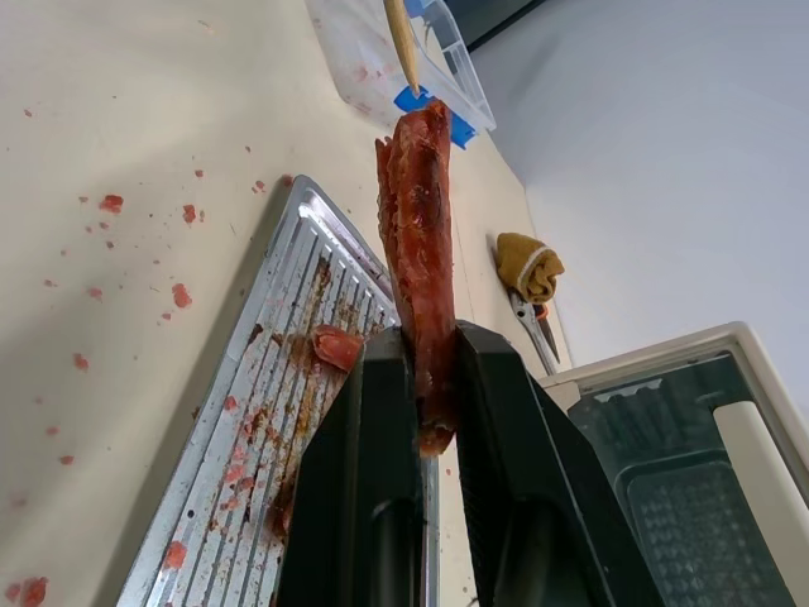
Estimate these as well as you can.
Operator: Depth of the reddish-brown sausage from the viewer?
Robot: 91 millimeters.
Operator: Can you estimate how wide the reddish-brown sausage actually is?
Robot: 11 millimeters.
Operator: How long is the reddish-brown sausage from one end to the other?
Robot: 70 millimeters.
